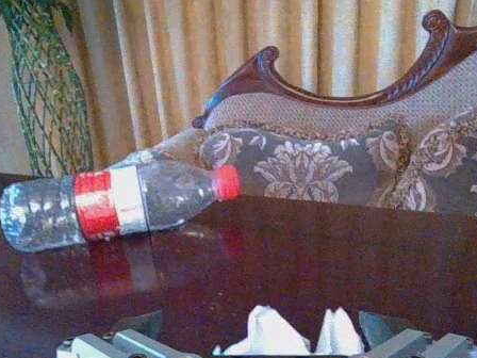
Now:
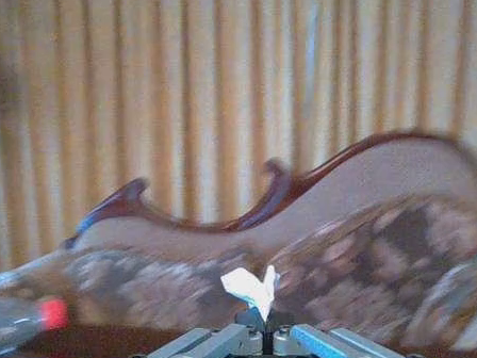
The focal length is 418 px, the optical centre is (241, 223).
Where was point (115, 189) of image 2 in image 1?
[241, 62]
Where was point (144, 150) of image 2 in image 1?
[270, 16]
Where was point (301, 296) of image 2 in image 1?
[464, 179]
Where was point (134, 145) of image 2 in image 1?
[260, 10]
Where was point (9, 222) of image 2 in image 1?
[138, 103]
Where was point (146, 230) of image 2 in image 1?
[277, 106]
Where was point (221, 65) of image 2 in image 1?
out of view
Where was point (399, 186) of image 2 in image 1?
out of view
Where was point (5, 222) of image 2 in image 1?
[135, 103]
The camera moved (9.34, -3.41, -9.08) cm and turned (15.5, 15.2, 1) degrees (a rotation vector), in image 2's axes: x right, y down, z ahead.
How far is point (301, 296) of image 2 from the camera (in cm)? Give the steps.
Same point in image 1: (464, 179)
Lens distortion: small
With the camera's turn undone = (464, 179) rotated by (-15.5, -15.2, -1) degrees = (337, 290)
Parallax in x = 337 - 301 = 36 px
Pixels from centre = 337 - 241 = 96 px
Depth = (focal length × move right - pixels from centre × move ahead) / parallax = (418 × 9.34 - 96 × (-9.08)) / 36 = (3904.12 - (-871.68)) / 36 = 4775.8 / 36 = 132.7 cm
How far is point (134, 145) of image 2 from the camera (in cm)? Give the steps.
Same point in image 1: (260, 10)
Lens distortion: small
With the camera's turn undone = (260, 10) rotated by (-15.5, -15.2, -1) degrees = (148, 136)
Parallax in x = 148 - 134 = 14 px
Pixels from centre = 148 - 241 = -93 px
Depth = (focal length × move right - pixels from centre × move ahead) / parallax = (418 × 9.34 - (-93) × (-9.08)) / 14 = (3904.12 - 844.44) / 14 = 3059.68 / 14 = 218.5 cm
